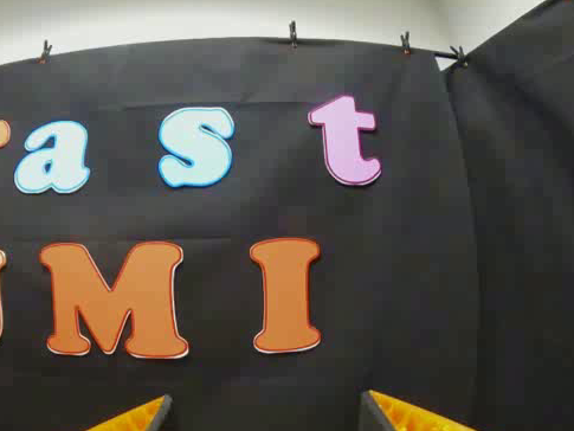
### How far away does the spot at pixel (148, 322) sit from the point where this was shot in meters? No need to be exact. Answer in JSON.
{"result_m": 0.77}

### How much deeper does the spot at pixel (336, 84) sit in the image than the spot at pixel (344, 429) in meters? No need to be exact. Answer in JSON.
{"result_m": 0.26}

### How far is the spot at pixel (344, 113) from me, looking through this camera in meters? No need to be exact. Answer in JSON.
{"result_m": 1.01}

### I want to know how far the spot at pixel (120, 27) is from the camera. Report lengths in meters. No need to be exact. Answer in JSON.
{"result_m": 1.59}

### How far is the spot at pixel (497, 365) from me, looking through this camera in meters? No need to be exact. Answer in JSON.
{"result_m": 0.84}

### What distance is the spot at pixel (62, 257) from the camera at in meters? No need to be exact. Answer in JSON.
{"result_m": 0.75}

